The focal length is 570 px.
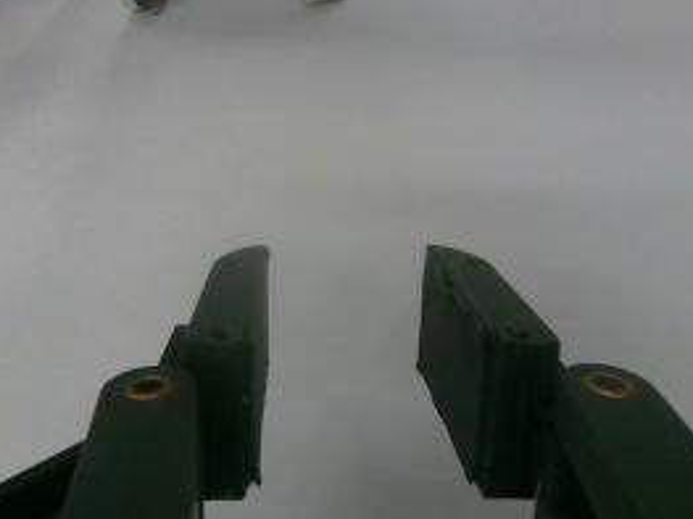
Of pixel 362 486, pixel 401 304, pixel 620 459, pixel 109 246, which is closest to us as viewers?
pixel 620 459

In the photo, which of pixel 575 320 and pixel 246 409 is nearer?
pixel 246 409

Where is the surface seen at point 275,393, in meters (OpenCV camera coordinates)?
(-0.018, 0.034, 0.146)

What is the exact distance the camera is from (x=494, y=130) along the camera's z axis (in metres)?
0.18

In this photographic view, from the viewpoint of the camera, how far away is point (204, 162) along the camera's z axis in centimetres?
19.7

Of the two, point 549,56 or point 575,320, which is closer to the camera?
point 575,320

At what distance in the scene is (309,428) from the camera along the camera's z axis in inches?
5.52

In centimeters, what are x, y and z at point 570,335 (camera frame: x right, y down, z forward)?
(5.3, 1.8, 14.3)

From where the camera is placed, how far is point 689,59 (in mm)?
183

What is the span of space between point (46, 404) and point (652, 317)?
0.16 meters

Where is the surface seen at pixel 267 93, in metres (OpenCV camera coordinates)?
(-0.030, -0.062, 0.211)

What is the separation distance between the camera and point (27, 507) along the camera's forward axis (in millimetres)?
60

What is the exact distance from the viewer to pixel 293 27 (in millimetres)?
231

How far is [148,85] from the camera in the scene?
0.23 metres

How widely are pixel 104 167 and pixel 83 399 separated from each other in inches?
3.58

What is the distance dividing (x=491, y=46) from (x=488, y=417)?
0.16 metres

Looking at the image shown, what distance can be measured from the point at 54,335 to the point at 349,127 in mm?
115

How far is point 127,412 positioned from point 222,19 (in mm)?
219

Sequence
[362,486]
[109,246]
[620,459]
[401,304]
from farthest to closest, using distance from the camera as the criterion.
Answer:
[109,246] > [401,304] > [362,486] > [620,459]

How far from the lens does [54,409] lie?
0.15m

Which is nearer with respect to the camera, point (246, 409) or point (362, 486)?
point (246, 409)

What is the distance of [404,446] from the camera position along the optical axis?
134 mm

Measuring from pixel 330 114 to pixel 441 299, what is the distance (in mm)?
122
